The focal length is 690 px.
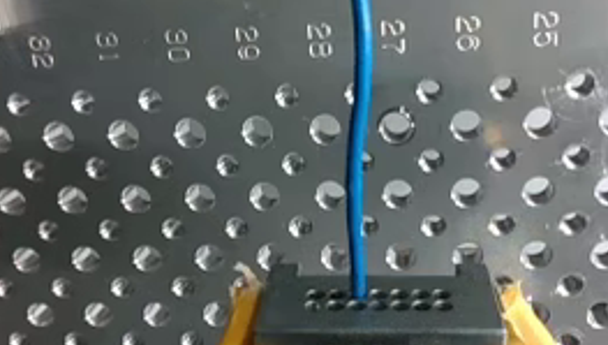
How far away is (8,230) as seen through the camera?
0.752 feet

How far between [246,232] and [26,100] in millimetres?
74

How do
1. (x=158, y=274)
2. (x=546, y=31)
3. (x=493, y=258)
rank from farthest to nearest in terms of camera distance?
1. (x=158, y=274)
2. (x=493, y=258)
3. (x=546, y=31)

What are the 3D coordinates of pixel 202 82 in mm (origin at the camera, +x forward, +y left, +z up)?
(202, 28, 25)

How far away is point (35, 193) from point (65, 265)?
25 millimetres

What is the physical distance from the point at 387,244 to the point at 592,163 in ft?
0.208

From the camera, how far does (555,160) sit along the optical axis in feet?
0.625

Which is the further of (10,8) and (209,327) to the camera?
(209,327)

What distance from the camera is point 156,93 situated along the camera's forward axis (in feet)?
0.675

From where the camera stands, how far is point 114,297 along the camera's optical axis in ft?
0.757

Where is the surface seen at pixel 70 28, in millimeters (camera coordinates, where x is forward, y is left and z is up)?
(204, 65, 40)

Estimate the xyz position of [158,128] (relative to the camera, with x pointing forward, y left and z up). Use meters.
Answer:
(0.209, 0.042, 0.013)

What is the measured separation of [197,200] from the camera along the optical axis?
0.215 meters

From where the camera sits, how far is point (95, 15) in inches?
7.94

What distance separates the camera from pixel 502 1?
0.180 metres

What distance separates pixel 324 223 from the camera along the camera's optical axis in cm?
20.9

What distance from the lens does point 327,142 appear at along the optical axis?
20.1 centimetres

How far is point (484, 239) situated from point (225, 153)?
0.264ft

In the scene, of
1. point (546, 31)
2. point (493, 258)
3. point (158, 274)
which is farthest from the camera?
point (158, 274)

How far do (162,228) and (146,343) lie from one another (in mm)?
43

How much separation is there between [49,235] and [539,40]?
0.524ft

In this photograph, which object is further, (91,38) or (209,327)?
(209,327)

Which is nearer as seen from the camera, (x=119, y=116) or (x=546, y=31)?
(x=546, y=31)
